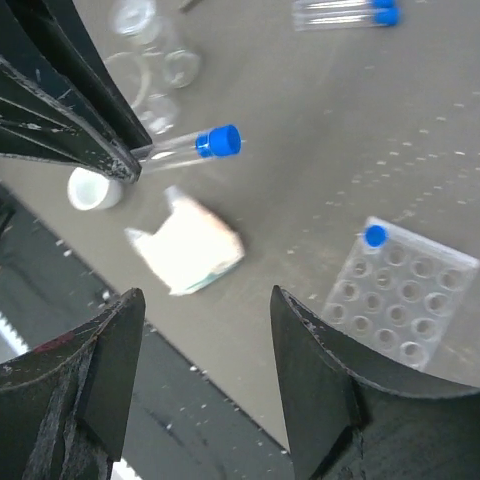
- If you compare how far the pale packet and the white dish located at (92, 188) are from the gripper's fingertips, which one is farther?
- the white dish
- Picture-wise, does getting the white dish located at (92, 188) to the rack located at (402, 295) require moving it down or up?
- down
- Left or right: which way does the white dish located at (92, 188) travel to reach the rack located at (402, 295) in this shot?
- right
